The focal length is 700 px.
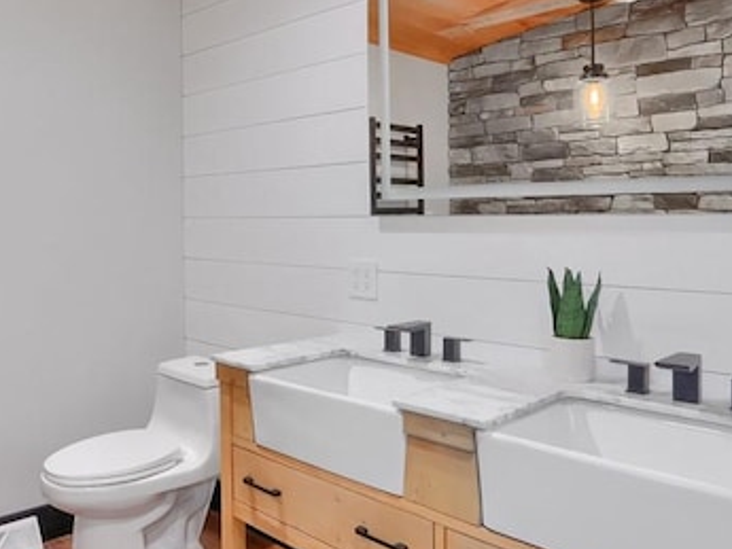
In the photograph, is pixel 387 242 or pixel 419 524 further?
pixel 387 242

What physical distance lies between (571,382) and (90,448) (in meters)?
1.52

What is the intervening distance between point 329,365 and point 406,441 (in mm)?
608

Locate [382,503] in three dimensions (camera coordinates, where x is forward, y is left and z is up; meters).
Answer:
(1.64, -0.03, -0.50)

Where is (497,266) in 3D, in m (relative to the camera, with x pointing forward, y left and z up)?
(2.05, -0.36, 0.03)

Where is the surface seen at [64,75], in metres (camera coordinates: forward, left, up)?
(2.56, 1.17, 0.78)

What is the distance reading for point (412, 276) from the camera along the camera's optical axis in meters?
2.23

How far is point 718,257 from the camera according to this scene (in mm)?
1704

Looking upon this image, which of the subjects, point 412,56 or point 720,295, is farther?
point 412,56

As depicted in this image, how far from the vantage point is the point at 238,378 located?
1.96 m

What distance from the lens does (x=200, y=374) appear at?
2.46m

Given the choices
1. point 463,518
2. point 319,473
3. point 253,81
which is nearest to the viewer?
point 463,518

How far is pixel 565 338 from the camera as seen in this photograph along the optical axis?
5.93ft

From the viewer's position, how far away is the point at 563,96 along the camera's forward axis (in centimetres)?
188

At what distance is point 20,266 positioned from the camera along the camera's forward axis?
2.48m

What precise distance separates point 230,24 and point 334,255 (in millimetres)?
1075

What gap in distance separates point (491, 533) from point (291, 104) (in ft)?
5.24

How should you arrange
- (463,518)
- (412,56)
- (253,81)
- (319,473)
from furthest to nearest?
(253,81)
(412,56)
(319,473)
(463,518)

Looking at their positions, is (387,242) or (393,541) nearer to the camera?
(393,541)

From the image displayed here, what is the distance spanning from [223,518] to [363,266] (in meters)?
0.88

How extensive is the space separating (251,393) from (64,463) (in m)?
0.75

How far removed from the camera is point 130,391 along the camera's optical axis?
9.44 ft

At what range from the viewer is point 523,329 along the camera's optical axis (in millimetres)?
2014
